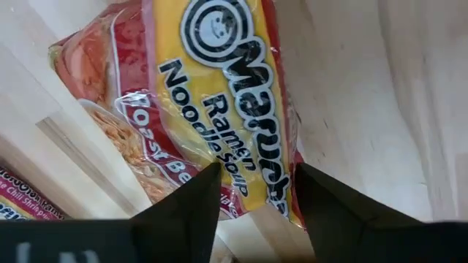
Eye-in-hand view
<question>fingers to the packet near (170, 68) how far
In mm, please.</question>
<answer>Roughly 60 mm.</answer>
